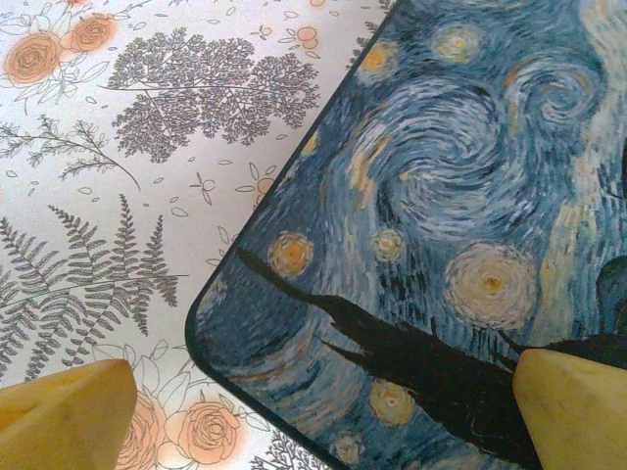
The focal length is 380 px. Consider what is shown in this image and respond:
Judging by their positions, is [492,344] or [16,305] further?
[16,305]

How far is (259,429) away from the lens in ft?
0.552

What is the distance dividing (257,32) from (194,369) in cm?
19.2

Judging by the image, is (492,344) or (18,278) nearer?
(492,344)

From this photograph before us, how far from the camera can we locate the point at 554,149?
13.5cm

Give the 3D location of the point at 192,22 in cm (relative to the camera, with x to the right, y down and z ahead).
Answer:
(-7.8, -13.3, 23.6)

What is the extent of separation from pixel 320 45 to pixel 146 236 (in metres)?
0.145

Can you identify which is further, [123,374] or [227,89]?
[227,89]

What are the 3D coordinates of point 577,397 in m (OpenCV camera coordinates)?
(0.053, 0.033, 0.076)

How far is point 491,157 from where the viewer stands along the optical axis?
13.8 centimetres

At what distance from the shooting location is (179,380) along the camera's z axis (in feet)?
0.586

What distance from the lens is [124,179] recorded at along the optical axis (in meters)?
0.212

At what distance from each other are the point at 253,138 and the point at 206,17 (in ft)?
0.309

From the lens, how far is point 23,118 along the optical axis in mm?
233

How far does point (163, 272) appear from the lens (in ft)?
0.636

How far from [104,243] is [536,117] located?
210mm

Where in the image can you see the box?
(441, 216)

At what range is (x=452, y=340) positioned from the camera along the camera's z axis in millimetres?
124
